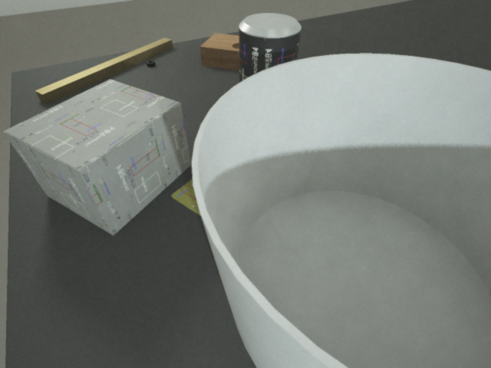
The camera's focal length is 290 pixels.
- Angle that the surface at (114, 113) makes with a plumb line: 90 deg
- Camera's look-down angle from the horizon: 45 deg
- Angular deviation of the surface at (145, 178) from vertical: 0 deg
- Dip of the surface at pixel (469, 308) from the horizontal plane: 0 deg
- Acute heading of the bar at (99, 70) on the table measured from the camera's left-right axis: 57 deg
